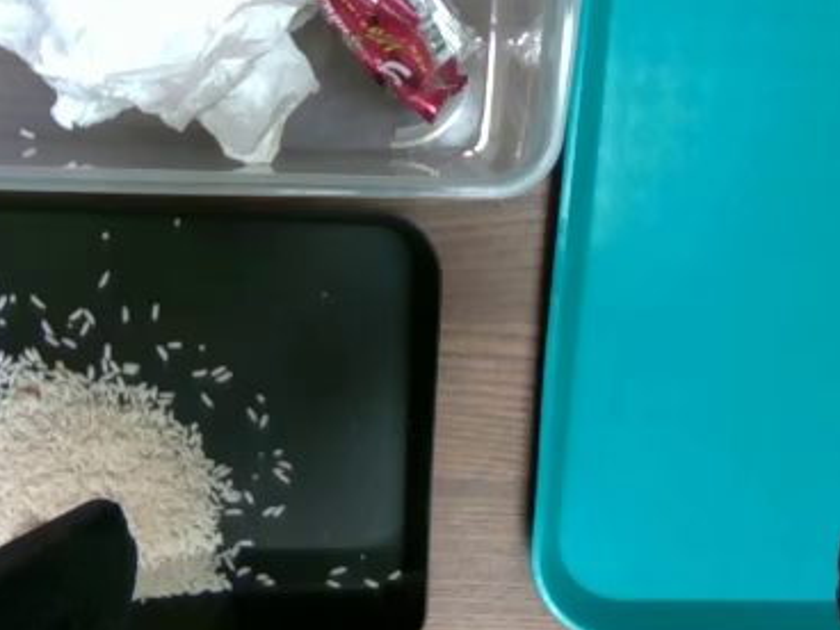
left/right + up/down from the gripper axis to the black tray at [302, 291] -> 3.1 inches left, then 2.7 inches down
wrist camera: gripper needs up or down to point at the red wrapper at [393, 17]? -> up
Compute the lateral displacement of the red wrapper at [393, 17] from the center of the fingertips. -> 1.4 inches left
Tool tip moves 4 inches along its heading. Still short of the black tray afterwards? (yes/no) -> yes
